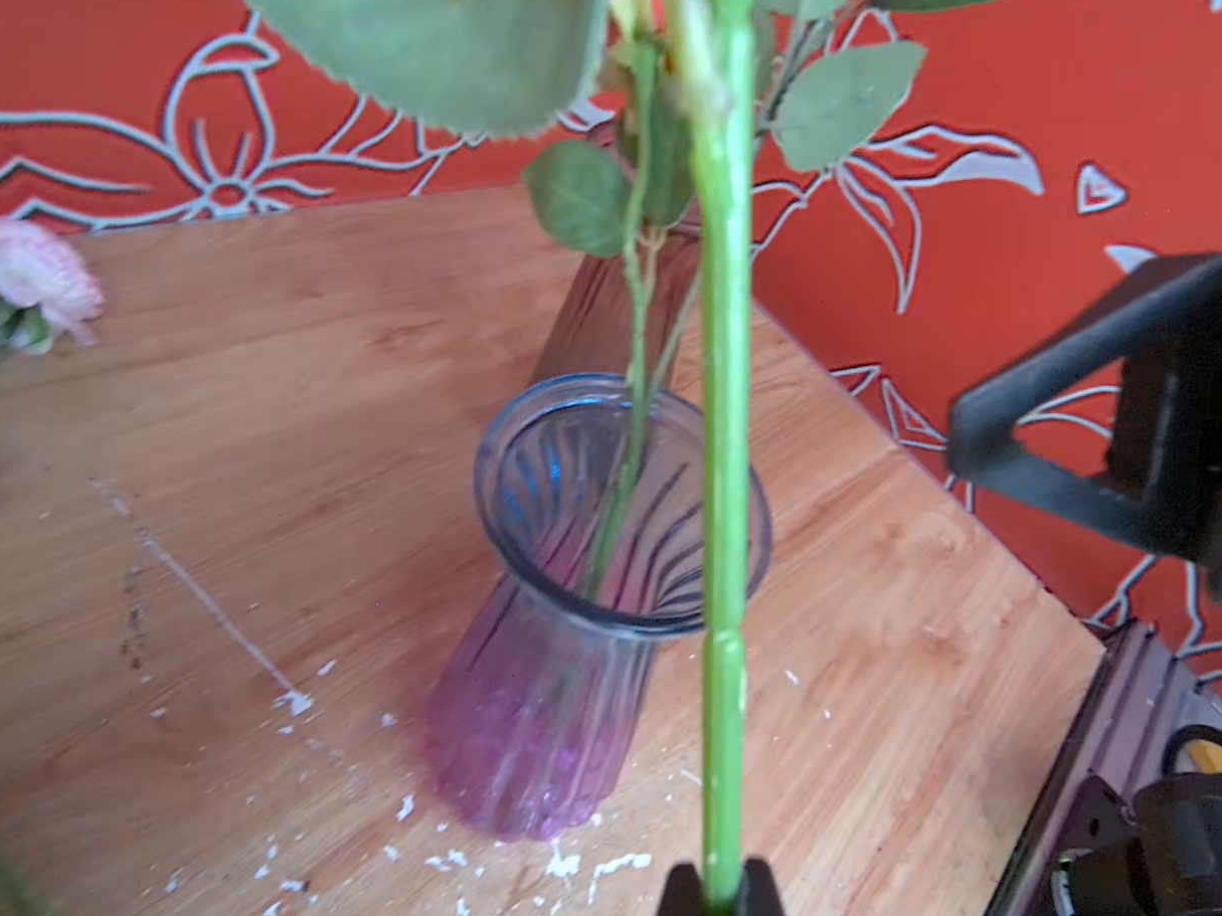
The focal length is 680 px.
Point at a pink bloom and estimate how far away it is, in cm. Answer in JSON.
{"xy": [16, 254], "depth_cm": 37.1}
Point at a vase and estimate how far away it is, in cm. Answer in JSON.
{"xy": [546, 674], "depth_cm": 25.0}
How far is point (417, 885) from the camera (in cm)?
32.7
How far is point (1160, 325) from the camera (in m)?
0.14
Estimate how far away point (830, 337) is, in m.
0.80
